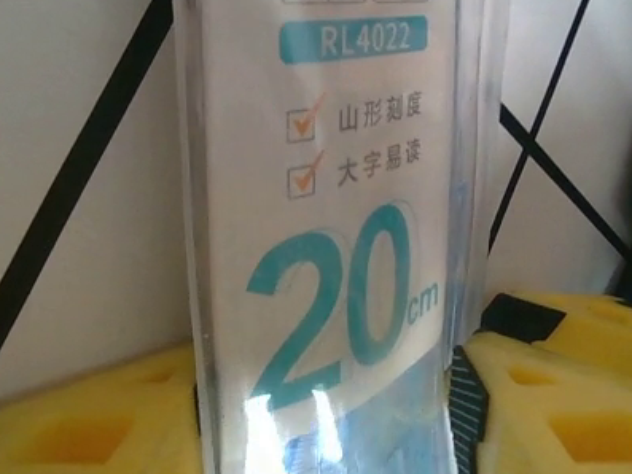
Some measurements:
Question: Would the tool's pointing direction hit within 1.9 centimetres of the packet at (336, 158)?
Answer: no

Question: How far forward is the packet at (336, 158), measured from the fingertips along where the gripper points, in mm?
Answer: 6 millimetres

